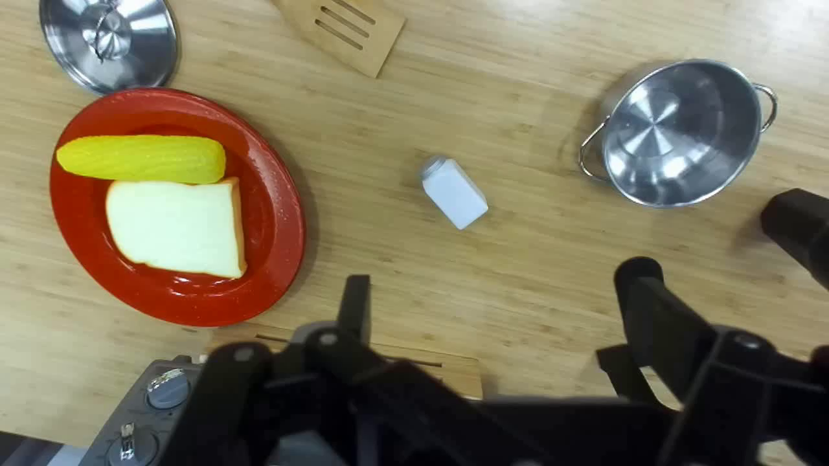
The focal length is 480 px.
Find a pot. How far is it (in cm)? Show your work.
Position in the image: (683, 132)
Endpoints: (610, 91), (743, 170)
Apparent size = sqrt((743 - 610)^2 + (170 - 91)^2) = 155 px
Actual size: about 13.0 cm
Distance = focal length * actual size / apparent size = 480 * 13.0 / 155 = 40.3 cm
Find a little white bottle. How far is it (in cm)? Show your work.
Position in the image: (455, 193)
Endpoints: (428, 162), (475, 220)
Apparent size = sqrt((475 - 428)^2 + (220 - 162)^2) = 75 px
Actual size: about 7.1 cm
Distance = focal length * actual size / apparent size = 480 * 7.1 / 75 = 45.4 cm
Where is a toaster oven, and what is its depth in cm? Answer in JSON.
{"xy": [139, 415], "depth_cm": 44.8}
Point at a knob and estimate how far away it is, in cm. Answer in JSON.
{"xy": [168, 390], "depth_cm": 46.8}
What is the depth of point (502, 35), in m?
0.418
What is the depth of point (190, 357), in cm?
56.2
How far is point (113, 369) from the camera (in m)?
0.620
